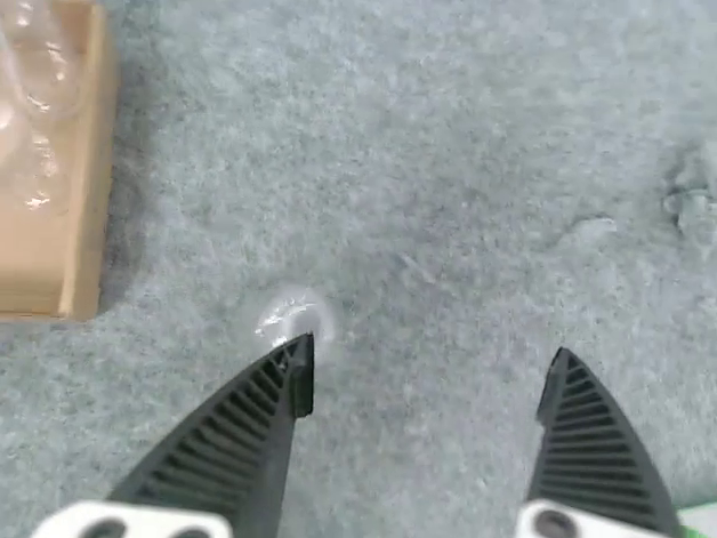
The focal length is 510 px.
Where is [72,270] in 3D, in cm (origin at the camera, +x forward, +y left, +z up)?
(25.7, 14.0, -0.1)

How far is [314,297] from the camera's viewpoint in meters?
0.315

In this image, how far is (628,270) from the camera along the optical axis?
369 mm

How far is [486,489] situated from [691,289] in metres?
0.216

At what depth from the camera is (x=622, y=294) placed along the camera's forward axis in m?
0.366

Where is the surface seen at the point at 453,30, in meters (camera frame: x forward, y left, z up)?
(0.362, -0.067, 0.168)

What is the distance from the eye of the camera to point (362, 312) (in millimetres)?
321

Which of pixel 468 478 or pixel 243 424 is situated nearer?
pixel 243 424

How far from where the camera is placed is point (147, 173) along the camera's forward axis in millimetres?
304

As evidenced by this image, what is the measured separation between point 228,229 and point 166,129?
70 millimetres

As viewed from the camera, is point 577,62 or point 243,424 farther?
point 577,62

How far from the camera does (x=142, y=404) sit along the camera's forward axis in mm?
287

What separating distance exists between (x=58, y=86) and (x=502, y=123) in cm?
27.9

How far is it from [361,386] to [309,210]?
0.113 meters

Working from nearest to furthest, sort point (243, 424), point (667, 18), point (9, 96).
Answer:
1. point (243, 424)
2. point (9, 96)
3. point (667, 18)

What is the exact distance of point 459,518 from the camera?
1.044 ft

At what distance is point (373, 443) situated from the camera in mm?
312
